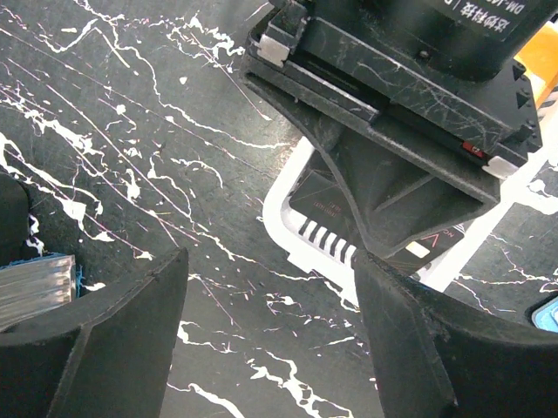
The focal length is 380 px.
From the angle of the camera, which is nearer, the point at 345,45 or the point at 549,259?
the point at 345,45

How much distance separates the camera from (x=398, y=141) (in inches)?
4.91

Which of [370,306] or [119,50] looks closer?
[370,306]

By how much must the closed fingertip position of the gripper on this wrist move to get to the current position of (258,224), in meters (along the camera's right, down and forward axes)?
(-0.010, -0.009, 0.103)

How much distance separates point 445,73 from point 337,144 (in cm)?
4.7

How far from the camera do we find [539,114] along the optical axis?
7.76 inches

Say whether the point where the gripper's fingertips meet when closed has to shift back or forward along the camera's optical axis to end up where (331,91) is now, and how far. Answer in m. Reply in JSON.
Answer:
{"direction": "back", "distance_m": 0.030}

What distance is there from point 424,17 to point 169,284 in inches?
4.38

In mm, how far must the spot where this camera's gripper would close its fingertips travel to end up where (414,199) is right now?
65

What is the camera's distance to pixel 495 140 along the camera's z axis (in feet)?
0.370

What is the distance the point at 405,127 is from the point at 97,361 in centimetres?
11.2

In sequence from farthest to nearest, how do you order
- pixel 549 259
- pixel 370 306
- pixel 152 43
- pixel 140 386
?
1. pixel 152 43
2. pixel 549 259
3. pixel 370 306
4. pixel 140 386

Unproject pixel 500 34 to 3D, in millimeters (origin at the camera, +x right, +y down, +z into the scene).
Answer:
(61, -48, 104)

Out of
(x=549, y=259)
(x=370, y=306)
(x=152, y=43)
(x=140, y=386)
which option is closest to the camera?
(x=140, y=386)

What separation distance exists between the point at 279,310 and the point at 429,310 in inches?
7.11

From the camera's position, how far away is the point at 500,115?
0.364ft

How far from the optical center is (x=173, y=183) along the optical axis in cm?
25.7

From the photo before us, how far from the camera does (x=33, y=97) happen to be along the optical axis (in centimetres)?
26.5

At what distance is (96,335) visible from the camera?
0.074m

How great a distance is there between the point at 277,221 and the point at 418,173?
90 millimetres

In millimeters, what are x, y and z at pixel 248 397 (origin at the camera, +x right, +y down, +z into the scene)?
(-22, 135, 266)

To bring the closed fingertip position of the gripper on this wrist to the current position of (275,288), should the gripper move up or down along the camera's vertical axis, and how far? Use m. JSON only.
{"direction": "down", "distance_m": 0.035}

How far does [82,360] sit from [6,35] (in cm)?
29.2

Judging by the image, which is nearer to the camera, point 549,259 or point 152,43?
point 549,259

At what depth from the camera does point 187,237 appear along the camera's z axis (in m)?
0.260

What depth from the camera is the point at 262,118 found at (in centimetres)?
24.4

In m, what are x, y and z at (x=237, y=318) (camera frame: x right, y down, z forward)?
(-0.029, 0.076, 0.261)
